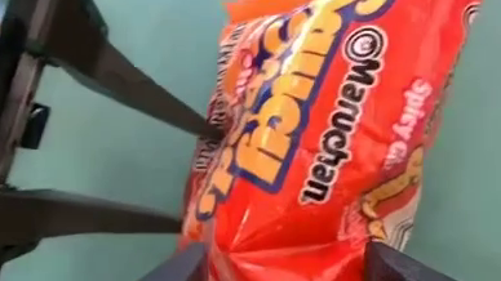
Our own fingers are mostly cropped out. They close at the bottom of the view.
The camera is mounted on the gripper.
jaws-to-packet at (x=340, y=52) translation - Right 0.011 m, then up 0.053 m, then forward 0.021 m.
